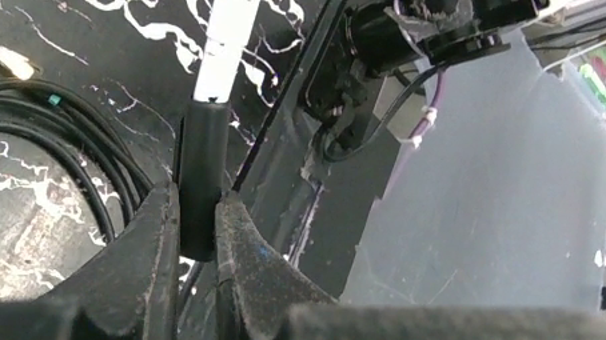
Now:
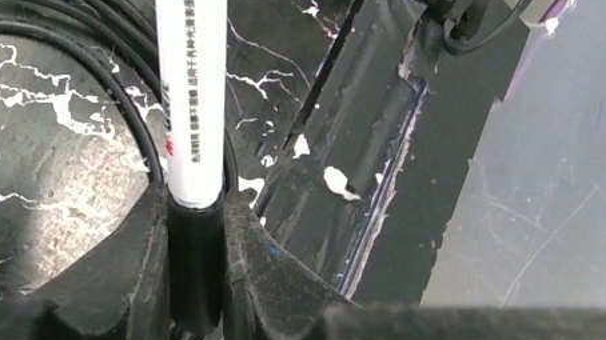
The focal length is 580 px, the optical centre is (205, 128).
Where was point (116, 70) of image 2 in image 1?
[84, 164]
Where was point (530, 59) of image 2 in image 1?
[402, 166]
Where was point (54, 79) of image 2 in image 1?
[36, 169]
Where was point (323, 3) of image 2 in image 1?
[243, 118]
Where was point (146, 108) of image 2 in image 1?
[106, 195]
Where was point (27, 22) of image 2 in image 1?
[18, 124]
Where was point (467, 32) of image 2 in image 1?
[354, 144]
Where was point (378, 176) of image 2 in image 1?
[285, 257]
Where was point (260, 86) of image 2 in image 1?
hidden
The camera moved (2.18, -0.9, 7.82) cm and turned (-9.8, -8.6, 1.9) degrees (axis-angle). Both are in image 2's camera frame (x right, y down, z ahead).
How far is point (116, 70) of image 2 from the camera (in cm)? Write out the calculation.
Same point in image 1: (84, 164)
Lens distortion: small
Corrected for the turn = (84, 164) rotated by (9.8, 8.6, -1.9) degrees = (172, 67)
Disparity in x = 172 - 116 = 56 px
Pixels from centre = 172 - 205 = -33 px
Depth = (focal length × move right - pixels from centre × move ahead) / disparity = (580 × 2.18 - (-33) × 7.82) / 56 = (1264.4 - (-258.06)) / 56 = 1522.46 / 56 = 27.2 cm
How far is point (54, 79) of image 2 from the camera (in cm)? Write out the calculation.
Same point in image 1: (36, 169)
Lens distortion: small
Corrected for the turn = (36, 169) rotated by (9.8, 8.6, -1.9) degrees = (127, 74)
Disparity in x = 127 - 54 = 73 px
Pixels from centre = 127 - 205 = -78 px
Depth = (focal length × move right - pixels from centre × move ahead) / disparity = (580 × 2.18 - (-78) × 7.82) / 73 = (1264.4 - (-609.96)) / 73 = 1874.36 / 73 = 25.7 cm
